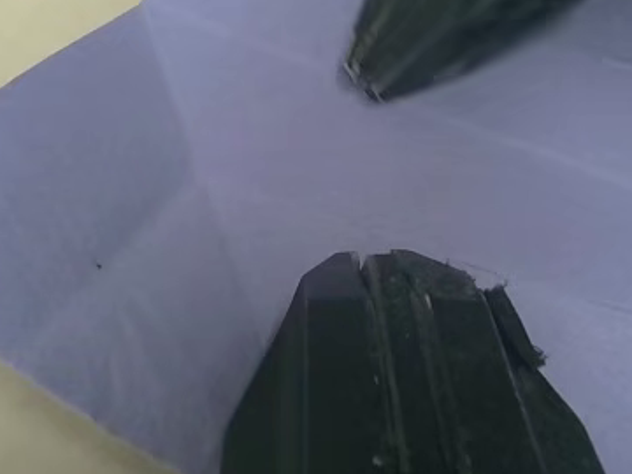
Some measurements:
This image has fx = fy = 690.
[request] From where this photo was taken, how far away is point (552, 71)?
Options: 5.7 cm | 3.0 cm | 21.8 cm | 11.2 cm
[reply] 11.2 cm
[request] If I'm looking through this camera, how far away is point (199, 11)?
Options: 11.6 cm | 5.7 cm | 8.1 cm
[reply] 11.6 cm
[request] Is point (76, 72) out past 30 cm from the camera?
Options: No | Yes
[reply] No
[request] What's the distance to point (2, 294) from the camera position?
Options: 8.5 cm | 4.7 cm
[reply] 8.5 cm
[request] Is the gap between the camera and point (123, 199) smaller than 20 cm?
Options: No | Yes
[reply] Yes
